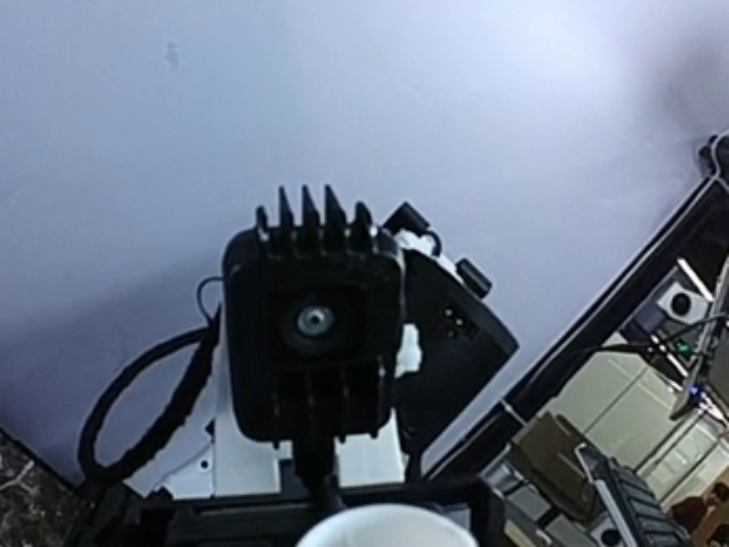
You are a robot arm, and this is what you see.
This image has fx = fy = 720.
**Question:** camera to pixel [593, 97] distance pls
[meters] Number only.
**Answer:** 0.713

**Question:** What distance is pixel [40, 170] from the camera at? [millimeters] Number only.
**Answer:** 671

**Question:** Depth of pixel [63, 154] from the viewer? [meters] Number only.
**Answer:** 0.670

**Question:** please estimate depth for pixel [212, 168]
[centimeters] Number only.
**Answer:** 68.9

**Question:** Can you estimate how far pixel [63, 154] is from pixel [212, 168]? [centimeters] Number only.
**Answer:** 15.4

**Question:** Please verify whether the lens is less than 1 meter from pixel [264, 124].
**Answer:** Yep

